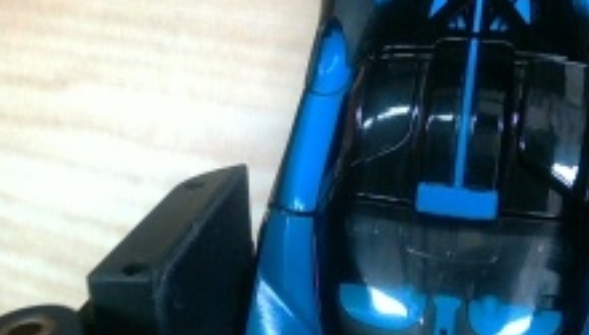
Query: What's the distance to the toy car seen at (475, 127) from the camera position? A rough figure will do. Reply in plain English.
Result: It's roughly 8 cm from the lens.
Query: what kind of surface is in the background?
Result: Light wood-grain surface
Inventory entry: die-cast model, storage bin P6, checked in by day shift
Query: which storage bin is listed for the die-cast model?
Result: Bin P6
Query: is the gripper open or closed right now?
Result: Can't tell, since only one side of the gripper is clearly in view.
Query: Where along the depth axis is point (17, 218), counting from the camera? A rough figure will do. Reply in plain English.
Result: Close to 19 cm.
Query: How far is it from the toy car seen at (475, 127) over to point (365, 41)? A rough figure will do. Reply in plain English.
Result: I get 2 cm.
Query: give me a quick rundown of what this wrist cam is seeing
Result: A glossy blue and black toy car fills the right side of the view, seen from above. A black gripper part is at the lower left, next to the car's side. The background is a pale, wood-grained surface.
